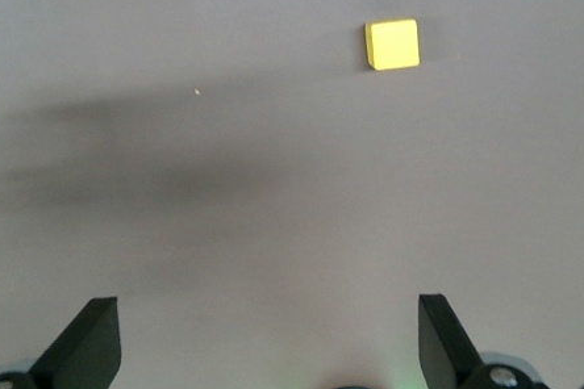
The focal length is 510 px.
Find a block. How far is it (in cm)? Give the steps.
Pixel: (391, 45)
Edges: (366, 47), (418, 42)
Apparent span = √((418 - 366)² + (47 - 42)²) = 52 px
Real span ≈ 5.7 cm
Depth = focal length × real span / apparent span = 510 × 5.7 / 52 = 55.9 cm
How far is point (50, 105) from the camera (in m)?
0.61
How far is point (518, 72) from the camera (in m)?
0.61
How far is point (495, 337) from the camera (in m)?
0.70
